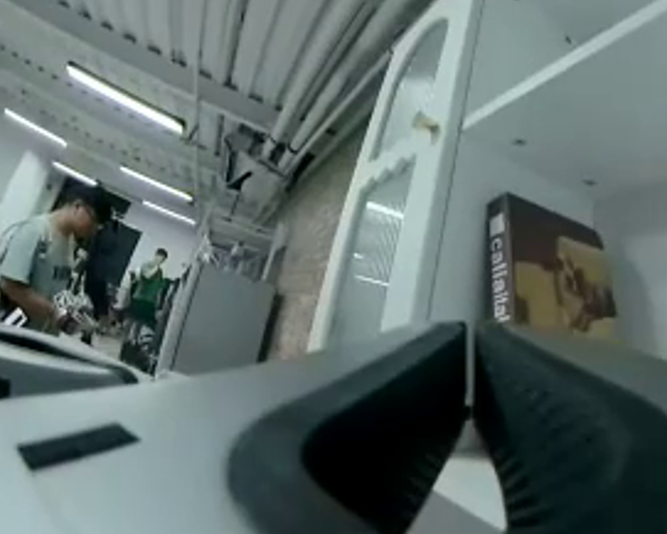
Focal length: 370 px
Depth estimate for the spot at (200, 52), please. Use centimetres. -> 244.8 cm, roughly.
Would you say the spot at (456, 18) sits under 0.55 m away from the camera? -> yes
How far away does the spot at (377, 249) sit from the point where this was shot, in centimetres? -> Estimated at 45.4 cm.
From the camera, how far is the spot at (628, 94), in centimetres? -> Somewhere near 20.7 cm.
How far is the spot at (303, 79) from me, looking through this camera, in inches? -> About 71.7 in from the camera.
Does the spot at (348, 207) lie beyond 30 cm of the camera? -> yes
